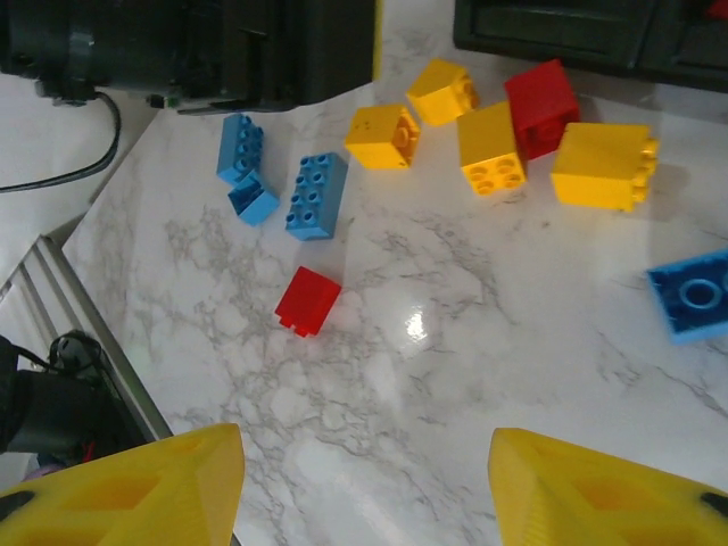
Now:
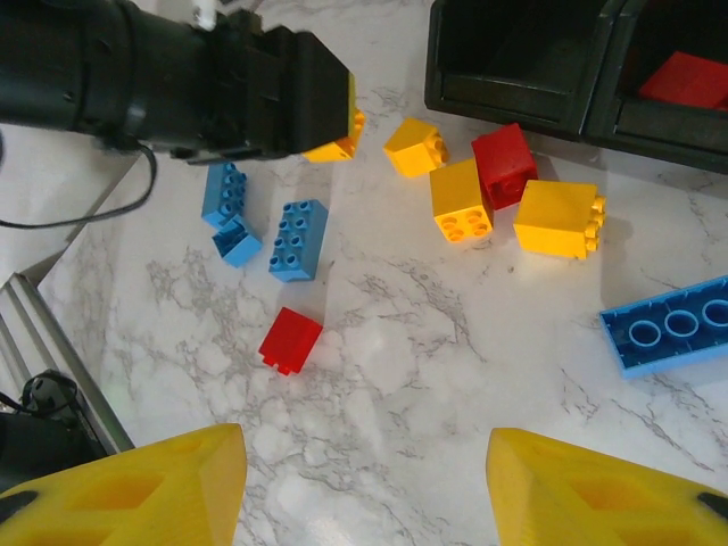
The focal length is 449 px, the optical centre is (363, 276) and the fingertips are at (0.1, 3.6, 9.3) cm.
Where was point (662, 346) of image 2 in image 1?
[721, 308]
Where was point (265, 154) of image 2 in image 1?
[264, 103]
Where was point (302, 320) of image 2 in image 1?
[319, 280]
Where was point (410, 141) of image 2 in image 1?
[435, 85]
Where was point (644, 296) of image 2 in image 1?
[699, 252]
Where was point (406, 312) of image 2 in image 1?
[430, 271]
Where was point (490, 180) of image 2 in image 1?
[525, 125]
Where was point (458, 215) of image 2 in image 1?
[488, 165]
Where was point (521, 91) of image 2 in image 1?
[563, 21]
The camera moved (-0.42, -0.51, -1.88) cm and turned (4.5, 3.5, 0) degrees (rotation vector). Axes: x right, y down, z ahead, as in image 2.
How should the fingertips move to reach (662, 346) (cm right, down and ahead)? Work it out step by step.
Same point in image 1: (721, 308)
Lens distortion: small
Without the rotation = (721, 308) rotated by (-4.5, -3.5, 0) degrees = (681, 341)
Shift in x = 681 − 662 = 19 px
Pixels from centre = 681 − 363 = 318 px
Depth = (focal length × move right − pixels from centre × move ahead) / shift = (449 × (-0.42) − 318 × (-1.88)) / 19 = (-188.58 − (-597.84)) / 19 = 409.26 / 19 = 21.5 cm
Right of the camera ≈ 14.5 cm
Down from the camera ≈ 3.4 cm
From the fingertips = (right, down, depth) − fingertips = (14.5, 3.4, 21.5) − (0.1, 3.6, 9.3) = (14.4, -0.2, 12.2) cm
Between the fingers? no
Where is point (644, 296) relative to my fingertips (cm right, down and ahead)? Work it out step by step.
Same point in image 1: (699, 252)
Lens distortion: small, but the point shifts too little to triangulate reliably
Depth ≈ 24.1 cm
Right of the camera = (x − centre x) × depth / focal length = (644 − 363) × 24.1 / 449 = 15.1 cm
Down from the camera = (y − centre y) × depth / focal length = (296 − 276) × 24.1 / 449 = 1.1 cm
From the fingertips = (right, down, depth) − fingertips = (15.1, 1.1, 24.1) − (0.1, 3.6, 9.3) = (15.0, -2.5, 14.8) cm
Between the fingers? no
